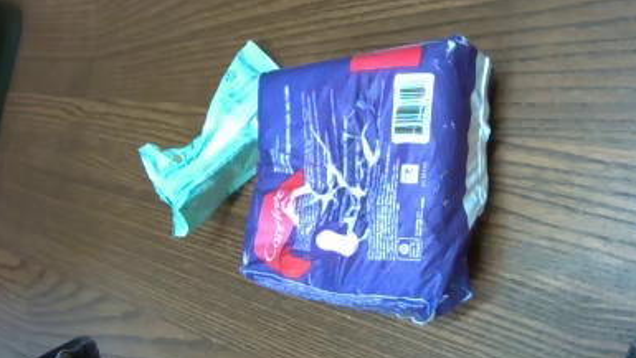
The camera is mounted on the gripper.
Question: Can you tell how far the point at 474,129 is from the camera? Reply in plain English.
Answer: About 254 mm from the camera.

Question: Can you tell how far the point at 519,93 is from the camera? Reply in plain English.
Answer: About 280 mm from the camera.

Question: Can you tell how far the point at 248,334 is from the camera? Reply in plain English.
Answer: About 363 mm from the camera.

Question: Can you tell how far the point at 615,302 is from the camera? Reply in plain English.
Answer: About 239 mm from the camera.

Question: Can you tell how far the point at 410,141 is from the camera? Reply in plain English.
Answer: About 244 mm from the camera.

